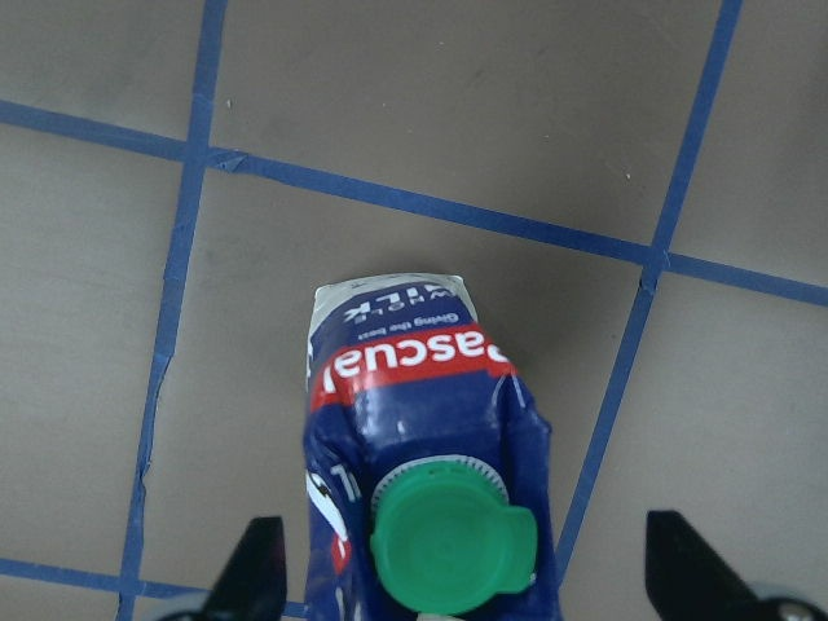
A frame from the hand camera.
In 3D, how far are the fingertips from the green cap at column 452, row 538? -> approximately 35 millimeters
